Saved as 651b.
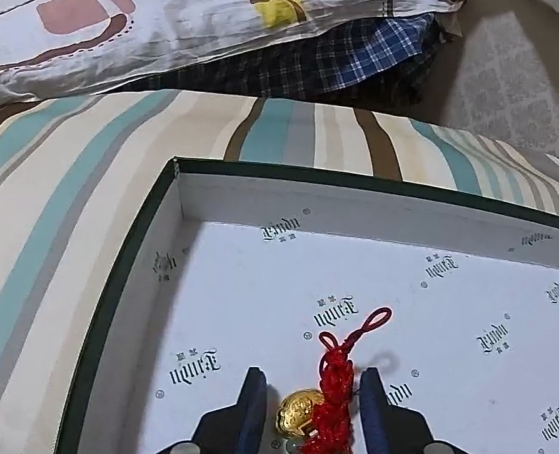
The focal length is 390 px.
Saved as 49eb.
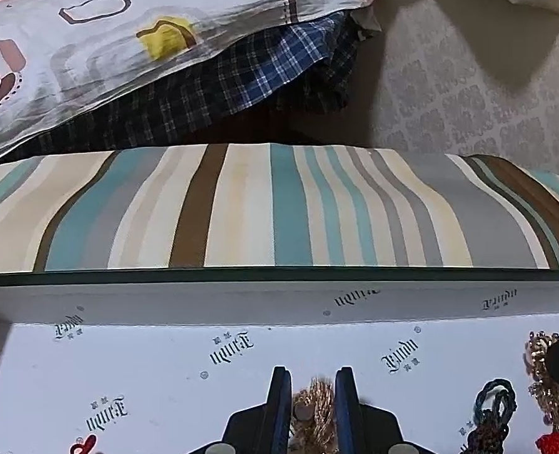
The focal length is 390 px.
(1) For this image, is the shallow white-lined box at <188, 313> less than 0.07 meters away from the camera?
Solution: no
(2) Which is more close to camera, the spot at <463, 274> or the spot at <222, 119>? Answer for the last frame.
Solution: the spot at <463, 274>
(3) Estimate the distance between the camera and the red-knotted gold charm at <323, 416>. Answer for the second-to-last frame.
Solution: approximately 0.111 meters
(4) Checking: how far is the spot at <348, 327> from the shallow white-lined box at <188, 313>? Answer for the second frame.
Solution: approximately 0.069 meters
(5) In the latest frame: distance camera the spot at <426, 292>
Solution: approximately 0.151 meters
